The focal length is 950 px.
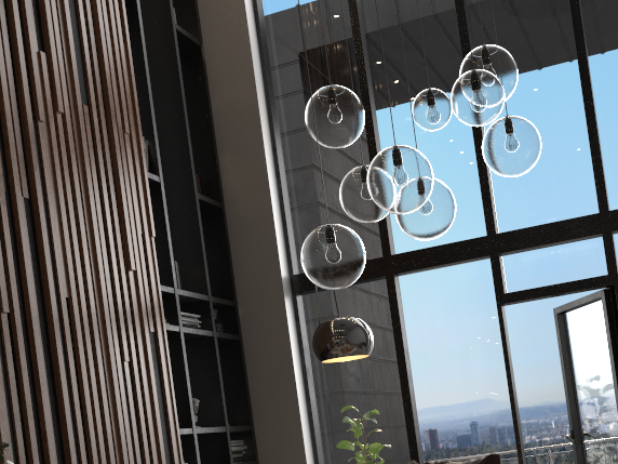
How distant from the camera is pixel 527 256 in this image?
24.0ft

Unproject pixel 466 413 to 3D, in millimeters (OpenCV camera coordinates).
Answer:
(1233, 1406, 7284)

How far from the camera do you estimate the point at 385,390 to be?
24.8 feet

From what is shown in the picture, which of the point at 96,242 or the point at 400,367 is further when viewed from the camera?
the point at 400,367

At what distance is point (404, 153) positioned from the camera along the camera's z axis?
3.37m

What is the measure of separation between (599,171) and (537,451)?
18205 mm

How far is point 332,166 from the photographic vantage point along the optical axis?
26.5 feet

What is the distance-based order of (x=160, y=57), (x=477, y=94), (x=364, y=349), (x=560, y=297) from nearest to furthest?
(x=477, y=94) → (x=364, y=349) → (x=160, y=57) → (x=560, y=297)

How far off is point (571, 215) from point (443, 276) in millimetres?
1083

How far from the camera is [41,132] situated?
571cm

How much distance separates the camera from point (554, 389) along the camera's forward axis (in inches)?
945

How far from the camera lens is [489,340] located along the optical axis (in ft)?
24.0

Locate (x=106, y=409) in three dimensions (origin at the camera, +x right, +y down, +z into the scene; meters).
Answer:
(-1.19, 1.03, 5.57)

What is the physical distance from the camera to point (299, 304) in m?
7.93

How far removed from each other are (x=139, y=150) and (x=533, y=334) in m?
19.4

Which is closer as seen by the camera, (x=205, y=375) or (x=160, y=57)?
(x=205, y=375)

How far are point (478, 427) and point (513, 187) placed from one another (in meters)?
1.88

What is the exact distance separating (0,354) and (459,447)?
3.76 metres

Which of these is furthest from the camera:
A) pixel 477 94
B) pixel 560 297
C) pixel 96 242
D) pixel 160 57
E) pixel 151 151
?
pixel 560 297

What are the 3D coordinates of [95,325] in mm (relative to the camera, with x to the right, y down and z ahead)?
(-1255, 551, 5689)

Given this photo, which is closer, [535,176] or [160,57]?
[535,176]

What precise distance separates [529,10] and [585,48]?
0.58 meters

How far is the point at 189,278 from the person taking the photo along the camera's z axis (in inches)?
297
